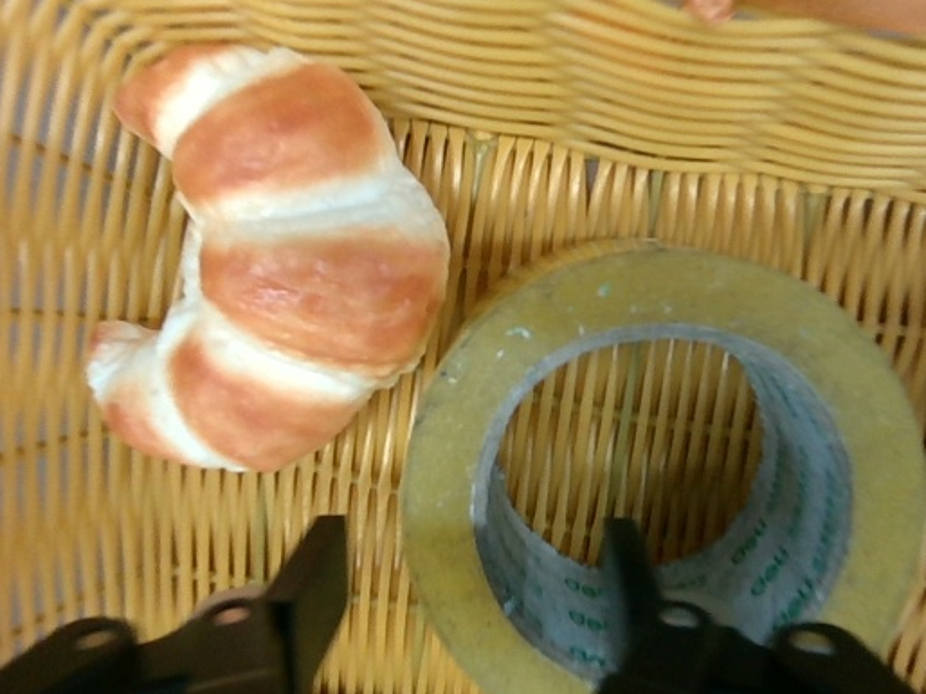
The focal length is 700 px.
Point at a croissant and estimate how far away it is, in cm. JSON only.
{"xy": [314, 262], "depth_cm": 13.9}
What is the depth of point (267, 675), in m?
0.092
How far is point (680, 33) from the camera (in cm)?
13.7
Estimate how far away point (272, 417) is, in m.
0.150
